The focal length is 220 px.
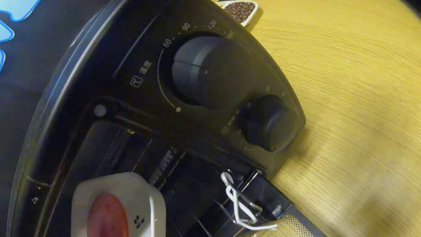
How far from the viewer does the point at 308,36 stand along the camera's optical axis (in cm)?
26.7

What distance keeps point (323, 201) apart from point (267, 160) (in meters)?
0.070

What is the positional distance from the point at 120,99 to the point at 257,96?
7.8 cm

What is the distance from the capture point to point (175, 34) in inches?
3.51

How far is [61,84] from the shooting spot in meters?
0.072

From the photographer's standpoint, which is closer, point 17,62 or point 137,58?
point 137,58

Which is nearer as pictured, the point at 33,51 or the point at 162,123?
the point at 162,123

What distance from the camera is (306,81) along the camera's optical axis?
0.786 ft

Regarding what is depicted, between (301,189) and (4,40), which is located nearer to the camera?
(301,189)

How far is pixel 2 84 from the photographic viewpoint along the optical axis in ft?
1.131

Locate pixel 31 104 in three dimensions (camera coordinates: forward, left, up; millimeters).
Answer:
(407, 429, 73)

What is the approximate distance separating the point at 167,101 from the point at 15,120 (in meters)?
0.537

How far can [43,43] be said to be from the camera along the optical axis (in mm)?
390

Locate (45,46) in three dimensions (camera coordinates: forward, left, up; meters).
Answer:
(0.397, 0.376, 0.242)

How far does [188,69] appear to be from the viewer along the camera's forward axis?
3.52 inches

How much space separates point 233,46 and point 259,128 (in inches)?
2.24

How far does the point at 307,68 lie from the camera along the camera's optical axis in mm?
247
